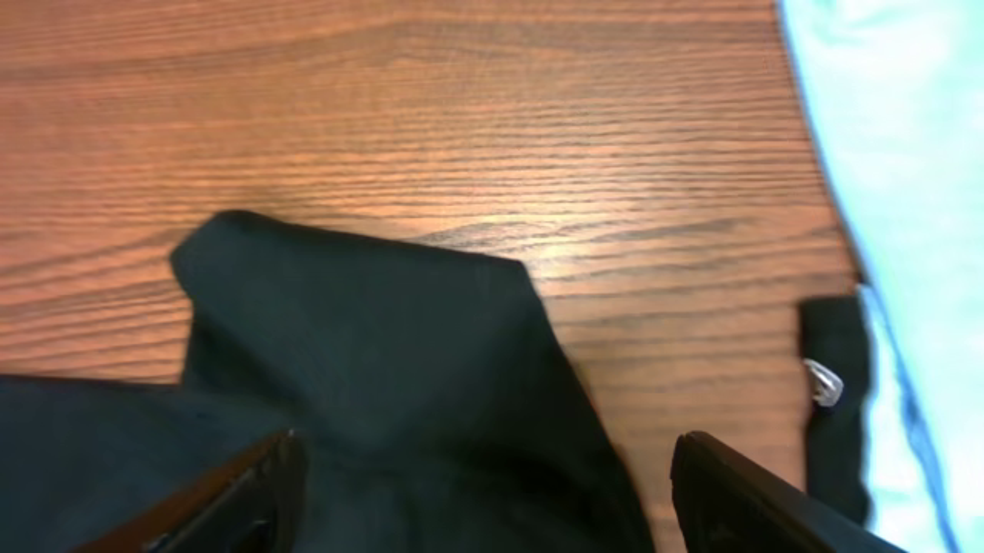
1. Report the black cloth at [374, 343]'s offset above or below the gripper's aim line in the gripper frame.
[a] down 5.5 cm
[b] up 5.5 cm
[a] down 5.5 cm
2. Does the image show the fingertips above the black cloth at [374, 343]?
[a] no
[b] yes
[a] no
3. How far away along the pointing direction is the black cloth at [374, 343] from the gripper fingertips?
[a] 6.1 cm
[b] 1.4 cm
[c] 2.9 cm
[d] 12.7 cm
[d] 12.7 cm
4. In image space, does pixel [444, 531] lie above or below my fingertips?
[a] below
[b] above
[a] below
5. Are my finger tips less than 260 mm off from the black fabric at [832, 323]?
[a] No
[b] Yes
[b] Yes
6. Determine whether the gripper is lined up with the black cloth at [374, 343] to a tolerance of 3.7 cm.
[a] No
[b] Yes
[a] No
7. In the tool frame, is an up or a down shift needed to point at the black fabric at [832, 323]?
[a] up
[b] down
[b] down
